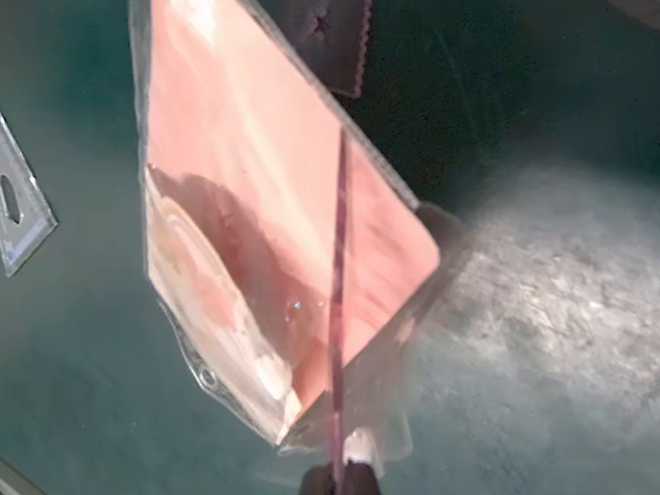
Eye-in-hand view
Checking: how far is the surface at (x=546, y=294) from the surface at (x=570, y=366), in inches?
0.7 inches
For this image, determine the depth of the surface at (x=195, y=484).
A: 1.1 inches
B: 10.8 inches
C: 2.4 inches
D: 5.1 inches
B
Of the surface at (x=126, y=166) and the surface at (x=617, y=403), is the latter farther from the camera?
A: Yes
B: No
B
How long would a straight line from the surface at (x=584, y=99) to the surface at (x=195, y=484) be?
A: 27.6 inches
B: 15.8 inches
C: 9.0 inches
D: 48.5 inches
C
